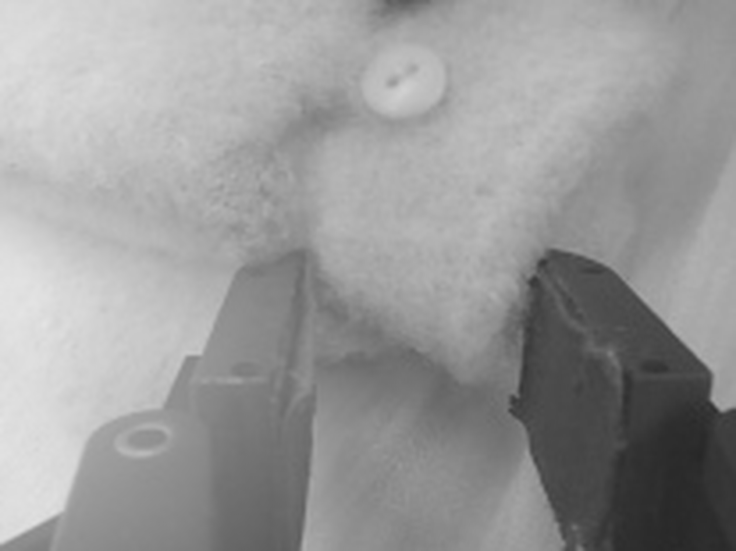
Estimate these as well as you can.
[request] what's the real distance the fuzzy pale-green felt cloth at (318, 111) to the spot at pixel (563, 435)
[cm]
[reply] 4.7 cm.
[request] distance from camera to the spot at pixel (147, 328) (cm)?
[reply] 10.2 cm.
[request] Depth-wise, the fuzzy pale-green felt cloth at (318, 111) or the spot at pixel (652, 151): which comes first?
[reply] The fuzzy pale-green felt cloth at (318, 111).
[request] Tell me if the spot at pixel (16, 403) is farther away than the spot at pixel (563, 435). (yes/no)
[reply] Yes.
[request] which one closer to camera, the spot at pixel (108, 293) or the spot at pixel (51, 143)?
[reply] The spot at pixel (51, 143).
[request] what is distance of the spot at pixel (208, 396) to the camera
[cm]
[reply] 6.9 cm.
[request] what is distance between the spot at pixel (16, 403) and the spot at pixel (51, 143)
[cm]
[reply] 5.4 cm.
